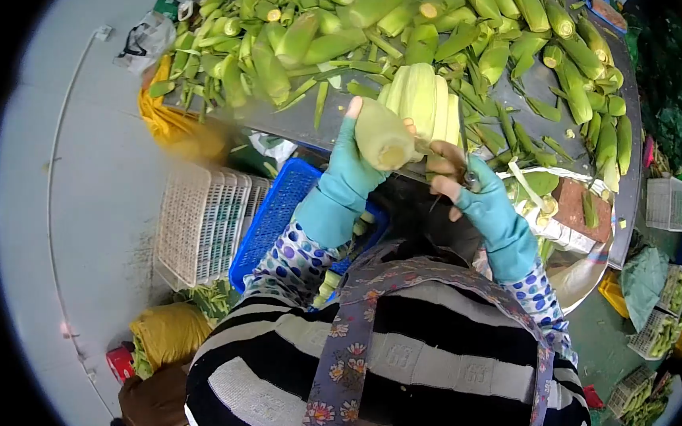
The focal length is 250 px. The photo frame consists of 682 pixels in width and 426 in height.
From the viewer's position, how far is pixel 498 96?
1.603 feet

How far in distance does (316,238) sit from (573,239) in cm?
67.5

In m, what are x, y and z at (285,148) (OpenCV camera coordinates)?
(-0.325, -0.369, 1.359)

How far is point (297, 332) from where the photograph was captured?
179 millimetres

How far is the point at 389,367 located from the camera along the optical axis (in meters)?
0.146

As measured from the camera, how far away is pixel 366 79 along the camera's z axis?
0.584 metres

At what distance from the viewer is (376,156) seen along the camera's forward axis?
287 millimetres

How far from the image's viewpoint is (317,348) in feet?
0.529

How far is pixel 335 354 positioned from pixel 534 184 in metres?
0.536

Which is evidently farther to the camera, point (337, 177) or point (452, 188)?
point (337, 177)

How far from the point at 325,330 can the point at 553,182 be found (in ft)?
1.909

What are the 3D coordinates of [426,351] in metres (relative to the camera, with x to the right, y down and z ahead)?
(0.061, 0.105, 0.154)

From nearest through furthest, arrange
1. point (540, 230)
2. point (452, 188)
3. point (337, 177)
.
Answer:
point (452, 188), point (337, 177), point (540, 230)

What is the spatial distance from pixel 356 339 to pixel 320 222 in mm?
200

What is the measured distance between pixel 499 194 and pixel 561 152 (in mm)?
415

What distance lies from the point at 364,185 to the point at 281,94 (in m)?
0.473

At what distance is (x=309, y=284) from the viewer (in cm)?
35.6

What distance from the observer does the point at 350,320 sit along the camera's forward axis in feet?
0.600

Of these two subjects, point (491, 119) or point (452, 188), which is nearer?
point (452, 188)

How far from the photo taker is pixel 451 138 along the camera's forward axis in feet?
1.547

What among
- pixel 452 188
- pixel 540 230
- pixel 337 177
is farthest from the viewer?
pixel 540 230

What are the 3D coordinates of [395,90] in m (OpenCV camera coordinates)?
(0.109, -0.253, 0.452)
